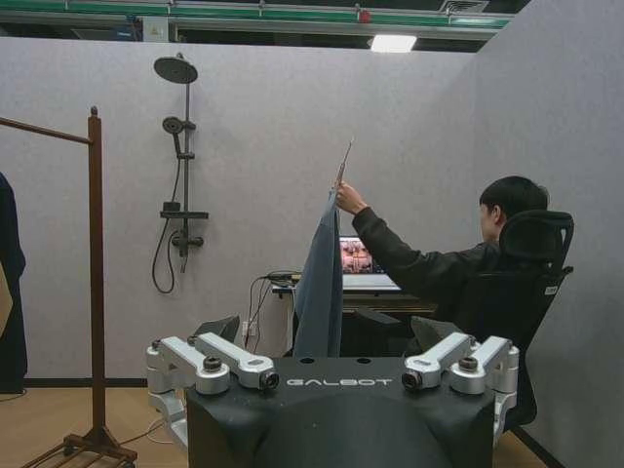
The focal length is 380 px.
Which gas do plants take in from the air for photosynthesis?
Carbon dioxide
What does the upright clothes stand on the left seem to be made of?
It seems to be made of dark brown wood.
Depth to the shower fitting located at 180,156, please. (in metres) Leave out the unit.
2.27
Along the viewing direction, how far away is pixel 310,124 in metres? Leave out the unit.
2.37
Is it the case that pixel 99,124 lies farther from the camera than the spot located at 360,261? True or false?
False.
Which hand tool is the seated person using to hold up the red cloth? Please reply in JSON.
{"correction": "The cloth being held up is blue-grey, not red, and it seems to hang from a hanger held in the person's hand rather than from a hand tool."}
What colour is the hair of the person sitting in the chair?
The person's hair is black.
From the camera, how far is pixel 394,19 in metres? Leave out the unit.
3.90
